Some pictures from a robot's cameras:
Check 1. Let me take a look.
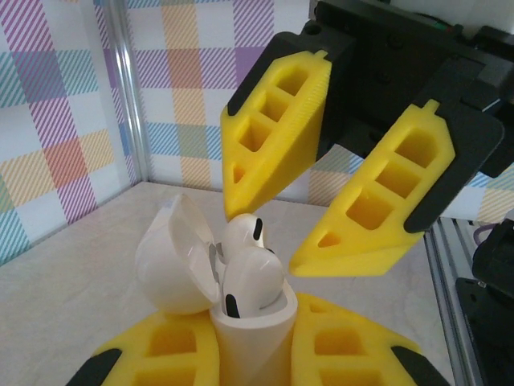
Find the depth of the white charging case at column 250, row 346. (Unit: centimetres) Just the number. 6.5
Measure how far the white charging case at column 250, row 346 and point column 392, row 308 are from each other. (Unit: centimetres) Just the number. 44.5
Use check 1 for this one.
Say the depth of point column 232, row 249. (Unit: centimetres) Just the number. 8.4
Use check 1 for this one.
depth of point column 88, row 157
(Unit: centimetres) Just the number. 73.1
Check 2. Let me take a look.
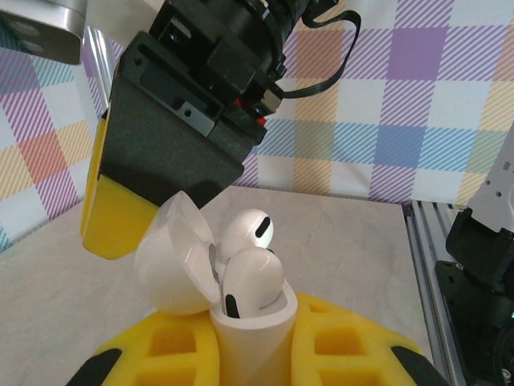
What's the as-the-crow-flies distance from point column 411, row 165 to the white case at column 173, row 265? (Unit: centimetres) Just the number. 69.6
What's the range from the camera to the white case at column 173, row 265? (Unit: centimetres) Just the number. 6.1
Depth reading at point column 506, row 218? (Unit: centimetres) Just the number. 31.5
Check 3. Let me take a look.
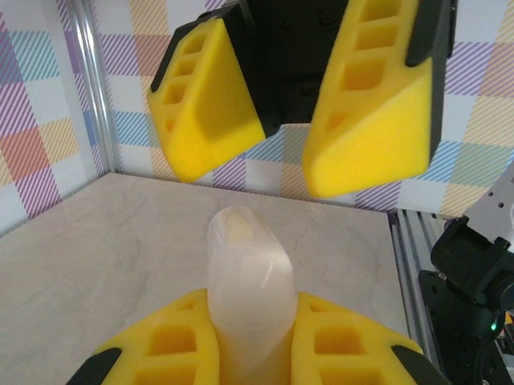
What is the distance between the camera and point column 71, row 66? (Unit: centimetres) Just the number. 71.0
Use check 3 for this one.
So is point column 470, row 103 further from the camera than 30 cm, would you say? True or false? true
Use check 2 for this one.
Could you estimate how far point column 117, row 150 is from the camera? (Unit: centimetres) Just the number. 10.9
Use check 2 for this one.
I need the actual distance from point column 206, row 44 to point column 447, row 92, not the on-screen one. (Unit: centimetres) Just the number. 61.6
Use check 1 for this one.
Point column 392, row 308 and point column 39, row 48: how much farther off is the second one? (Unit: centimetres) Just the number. 15.2
